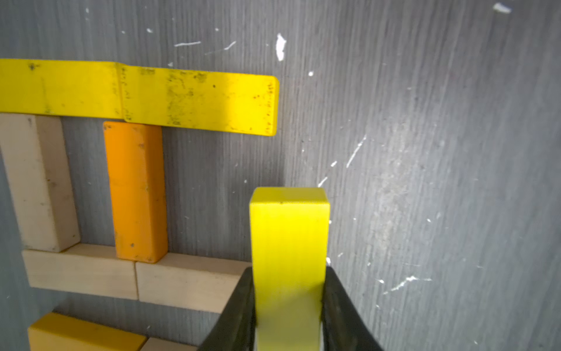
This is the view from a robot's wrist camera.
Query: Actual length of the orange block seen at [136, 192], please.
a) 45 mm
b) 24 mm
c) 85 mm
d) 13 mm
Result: c) 85 mm
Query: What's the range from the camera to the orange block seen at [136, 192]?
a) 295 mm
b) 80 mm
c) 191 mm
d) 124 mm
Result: d) 124 mm
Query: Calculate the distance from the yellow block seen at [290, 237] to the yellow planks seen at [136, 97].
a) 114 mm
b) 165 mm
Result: a) 114 mm
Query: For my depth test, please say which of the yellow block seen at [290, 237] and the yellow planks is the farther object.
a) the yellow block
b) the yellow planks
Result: b) the yellow planks
